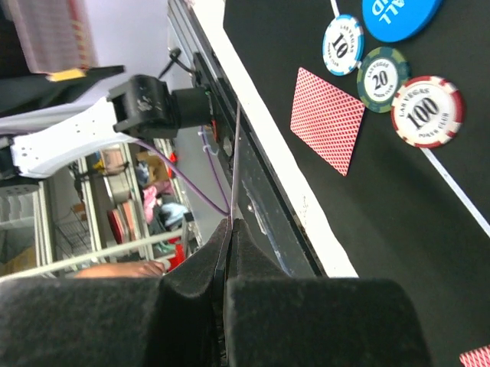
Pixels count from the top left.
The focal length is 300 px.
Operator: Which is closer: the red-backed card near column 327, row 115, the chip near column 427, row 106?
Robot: The chip
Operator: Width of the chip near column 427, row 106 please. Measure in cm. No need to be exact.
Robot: 4 centimetres
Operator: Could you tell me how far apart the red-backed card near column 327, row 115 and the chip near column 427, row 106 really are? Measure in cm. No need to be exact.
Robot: 9 centimetres
